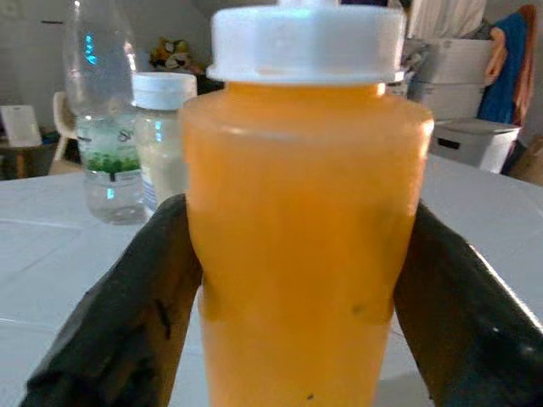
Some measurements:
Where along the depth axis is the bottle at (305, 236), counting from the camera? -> About 6.2 cm
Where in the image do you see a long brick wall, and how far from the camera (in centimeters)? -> Not in frame
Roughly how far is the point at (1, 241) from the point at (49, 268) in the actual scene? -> About 6.8 cm
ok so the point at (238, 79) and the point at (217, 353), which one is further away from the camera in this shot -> The point at (217, 353)
